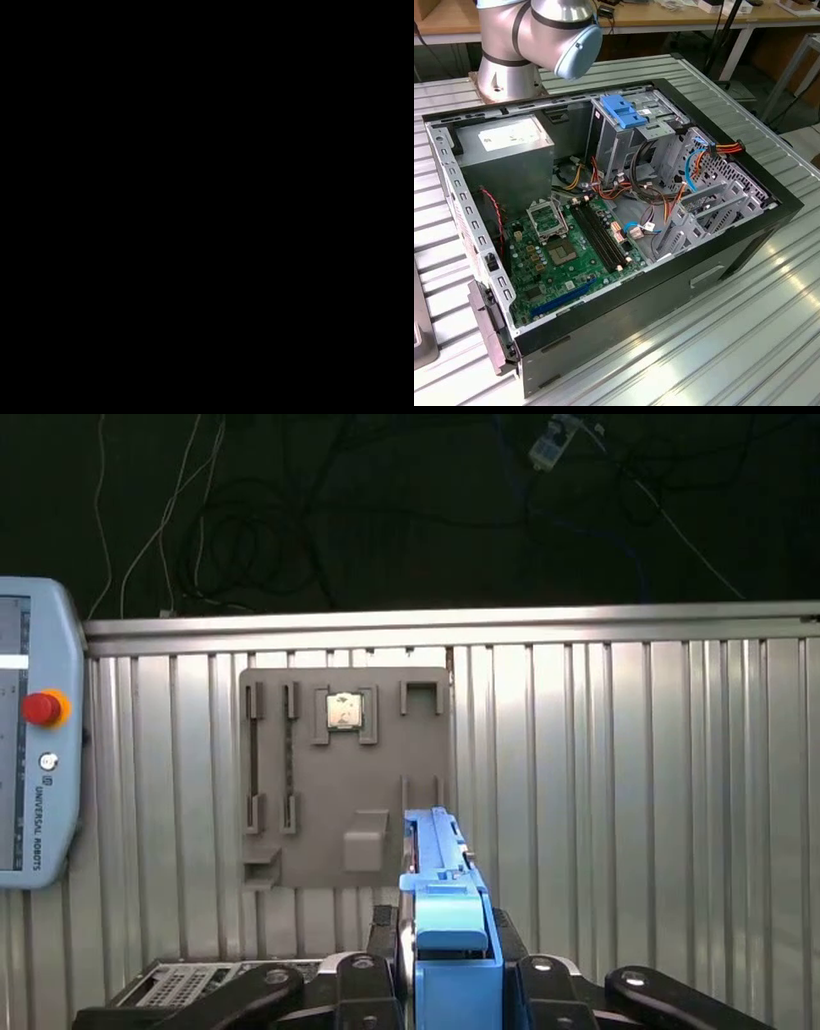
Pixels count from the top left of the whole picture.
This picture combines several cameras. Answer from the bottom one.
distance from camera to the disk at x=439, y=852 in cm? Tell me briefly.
About 18.3 cm.

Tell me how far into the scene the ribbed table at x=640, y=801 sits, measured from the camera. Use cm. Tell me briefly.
51.3 cm, roughly.

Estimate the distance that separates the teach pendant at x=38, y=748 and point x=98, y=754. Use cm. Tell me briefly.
5.0 cm

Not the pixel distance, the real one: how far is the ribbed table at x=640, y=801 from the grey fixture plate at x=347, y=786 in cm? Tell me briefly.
29.7 cm or so.

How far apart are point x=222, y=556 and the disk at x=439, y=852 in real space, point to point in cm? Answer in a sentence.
It's about 135.9 cm.

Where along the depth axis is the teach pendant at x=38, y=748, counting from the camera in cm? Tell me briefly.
47.5 cm.

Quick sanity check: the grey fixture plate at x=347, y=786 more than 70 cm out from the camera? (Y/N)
N

